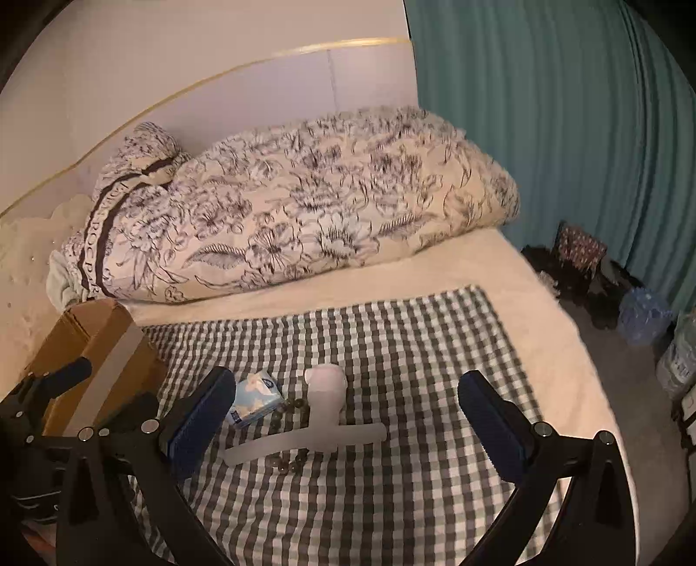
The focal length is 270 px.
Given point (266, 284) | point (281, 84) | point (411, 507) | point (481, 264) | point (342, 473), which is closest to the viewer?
point (411, 507)

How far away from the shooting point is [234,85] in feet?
2.651

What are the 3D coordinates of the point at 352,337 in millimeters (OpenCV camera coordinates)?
(6, 59, 356)

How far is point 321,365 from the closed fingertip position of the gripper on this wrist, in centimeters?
17.9

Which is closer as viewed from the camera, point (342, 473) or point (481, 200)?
point (342, 473)

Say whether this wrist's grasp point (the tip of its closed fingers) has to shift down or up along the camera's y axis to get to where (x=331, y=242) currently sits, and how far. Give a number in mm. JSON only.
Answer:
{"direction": "up", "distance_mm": 123}

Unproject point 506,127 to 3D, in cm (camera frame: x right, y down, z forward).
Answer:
(72.8, -75.9, 90.3)

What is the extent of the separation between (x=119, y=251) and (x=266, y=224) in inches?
14.23

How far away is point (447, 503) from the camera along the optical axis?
0.591ft

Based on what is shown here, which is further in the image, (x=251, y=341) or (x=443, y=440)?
(x=251, y=341)

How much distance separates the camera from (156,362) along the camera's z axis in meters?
0.333

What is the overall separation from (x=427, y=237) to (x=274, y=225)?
0.279 meters

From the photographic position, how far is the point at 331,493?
0.687ft

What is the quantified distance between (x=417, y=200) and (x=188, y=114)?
1148 millimetres

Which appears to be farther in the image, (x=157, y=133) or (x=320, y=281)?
(x=157, y=133)

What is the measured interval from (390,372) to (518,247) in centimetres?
143.6

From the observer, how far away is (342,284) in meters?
0.468

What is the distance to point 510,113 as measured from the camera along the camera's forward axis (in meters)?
0.854

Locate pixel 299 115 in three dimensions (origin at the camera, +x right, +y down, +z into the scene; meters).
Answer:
(-0.199, -0.723, 0.915)

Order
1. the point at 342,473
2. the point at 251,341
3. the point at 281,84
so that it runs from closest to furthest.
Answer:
1. the point at 342,473
2. the point at 251,341
3. the point at 281,84

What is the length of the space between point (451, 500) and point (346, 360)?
8.31 inches

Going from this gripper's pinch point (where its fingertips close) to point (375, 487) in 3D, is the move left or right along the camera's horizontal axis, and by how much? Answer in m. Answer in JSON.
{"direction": "right", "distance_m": 0.026}

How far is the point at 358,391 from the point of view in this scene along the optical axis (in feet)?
0.987

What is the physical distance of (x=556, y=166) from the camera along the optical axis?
977 mm

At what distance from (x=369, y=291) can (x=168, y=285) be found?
392 mm

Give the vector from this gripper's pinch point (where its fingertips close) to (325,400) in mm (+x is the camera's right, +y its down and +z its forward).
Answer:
(-25, 78, 140)

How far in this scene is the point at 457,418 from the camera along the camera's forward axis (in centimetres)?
24.4
